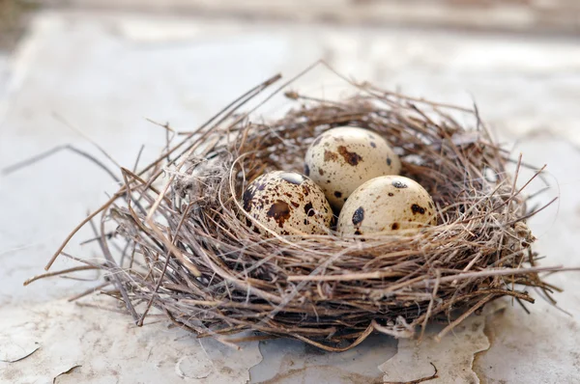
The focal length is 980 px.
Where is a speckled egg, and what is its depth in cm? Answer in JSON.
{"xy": [387, 206], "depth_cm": 31.3}
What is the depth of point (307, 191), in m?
0.324
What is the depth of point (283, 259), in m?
0.293
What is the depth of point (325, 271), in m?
0.290
